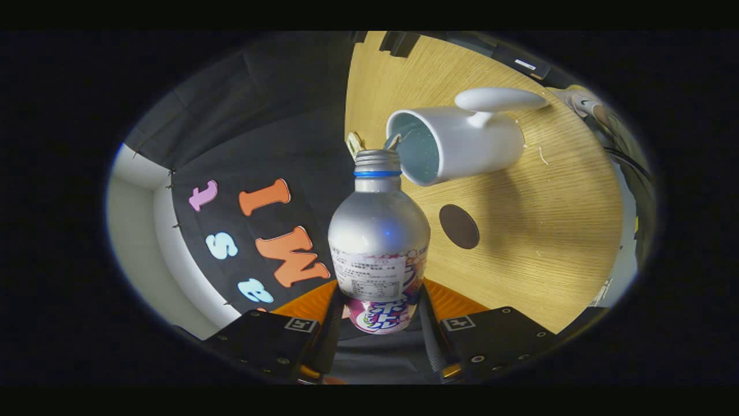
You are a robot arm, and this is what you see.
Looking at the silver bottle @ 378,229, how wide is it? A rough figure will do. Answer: 6 cm
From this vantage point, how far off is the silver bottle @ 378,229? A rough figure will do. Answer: I'd estimate 9 cm.
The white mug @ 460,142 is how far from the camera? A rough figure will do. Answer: Estimated at 9 cm.
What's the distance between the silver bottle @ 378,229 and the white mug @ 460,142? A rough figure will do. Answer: About 7 cm apart.
